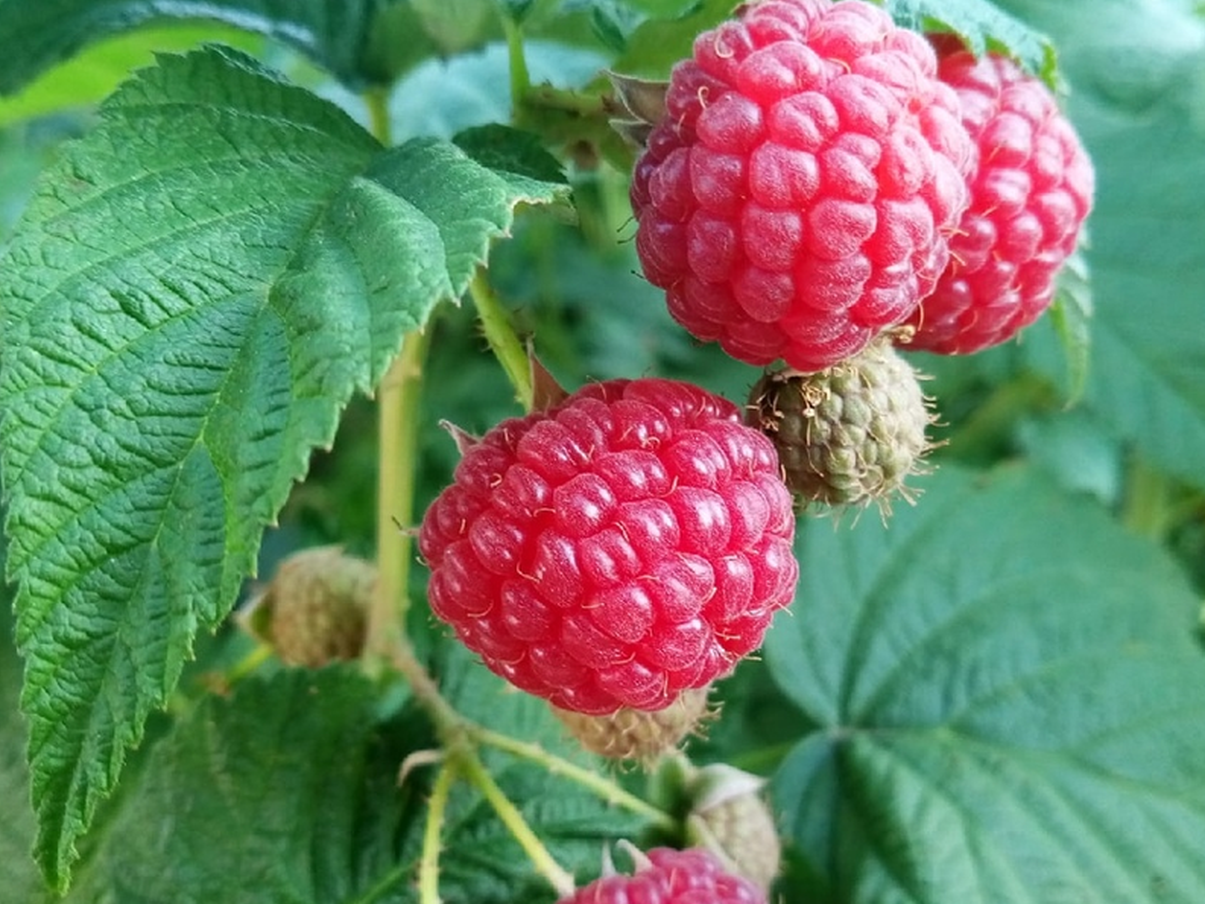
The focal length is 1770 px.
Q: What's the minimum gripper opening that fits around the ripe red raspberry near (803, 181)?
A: 2.1 cm
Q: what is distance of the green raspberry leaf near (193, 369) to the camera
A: 9.4 cm
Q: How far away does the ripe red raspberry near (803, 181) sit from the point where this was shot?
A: 9.9 cm
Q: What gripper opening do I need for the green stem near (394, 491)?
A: 0.2 cm
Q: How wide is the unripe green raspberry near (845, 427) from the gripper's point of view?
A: 1.1 cm
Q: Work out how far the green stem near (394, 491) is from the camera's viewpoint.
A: 12.3 cm
